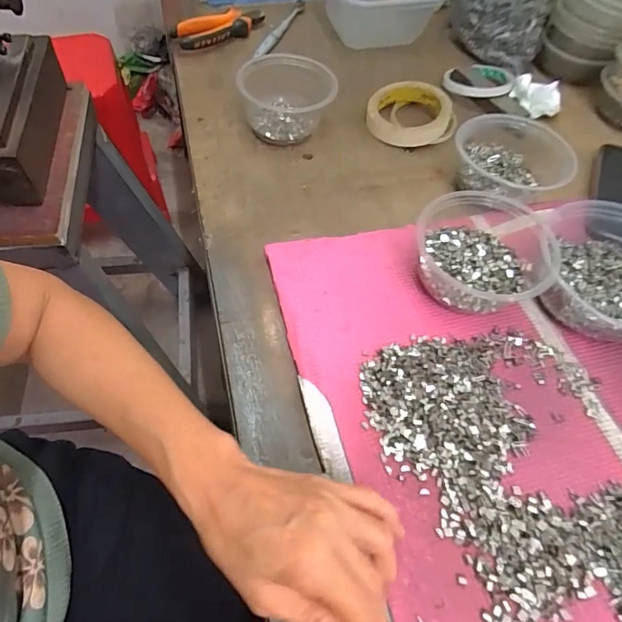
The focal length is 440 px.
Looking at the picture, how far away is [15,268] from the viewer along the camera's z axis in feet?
1.029

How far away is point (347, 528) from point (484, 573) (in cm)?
11.7

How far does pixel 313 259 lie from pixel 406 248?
96 millimetres

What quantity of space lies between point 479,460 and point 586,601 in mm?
99

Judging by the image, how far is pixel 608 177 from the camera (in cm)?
66.7

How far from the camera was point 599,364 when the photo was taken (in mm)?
422

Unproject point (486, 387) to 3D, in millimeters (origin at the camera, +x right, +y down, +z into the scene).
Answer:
(138, 60, 390)

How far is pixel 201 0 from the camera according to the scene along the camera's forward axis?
67.6 cm

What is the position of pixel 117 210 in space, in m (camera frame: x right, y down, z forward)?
(-0.388, -0.200, 0.815)

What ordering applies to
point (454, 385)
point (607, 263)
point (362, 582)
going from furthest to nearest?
point (607, 263)
point (454, 385)
point (362, 582)

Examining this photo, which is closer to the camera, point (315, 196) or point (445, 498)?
point (445, 498)

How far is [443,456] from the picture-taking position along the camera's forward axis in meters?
0.358

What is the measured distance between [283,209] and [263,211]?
0.022 metres

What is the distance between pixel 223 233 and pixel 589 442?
36.5 centimetres

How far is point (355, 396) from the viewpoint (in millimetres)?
376

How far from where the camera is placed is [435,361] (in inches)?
15.35

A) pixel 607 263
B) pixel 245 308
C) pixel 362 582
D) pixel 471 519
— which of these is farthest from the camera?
pixel 607 263

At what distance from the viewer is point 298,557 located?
24.5 centimetres

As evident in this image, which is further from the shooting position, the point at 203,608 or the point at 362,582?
the point at 203,608

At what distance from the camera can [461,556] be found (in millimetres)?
330

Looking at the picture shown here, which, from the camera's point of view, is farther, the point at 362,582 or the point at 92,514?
the point at 92,514

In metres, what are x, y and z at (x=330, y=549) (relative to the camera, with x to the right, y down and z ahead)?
(0.007, 0.128, 0.252)

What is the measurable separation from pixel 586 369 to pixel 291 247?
0.278 m
